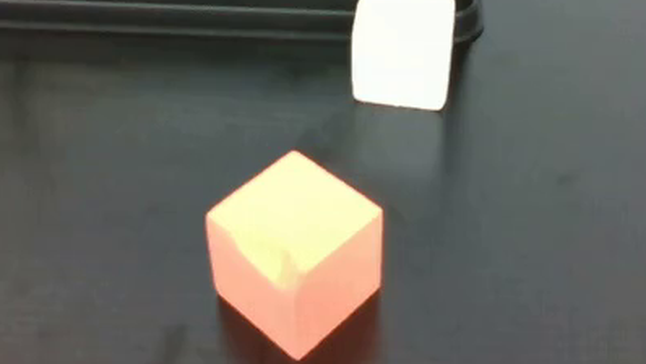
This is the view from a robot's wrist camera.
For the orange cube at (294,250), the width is 0.053m.
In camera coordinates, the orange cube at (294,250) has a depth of 0.285m.
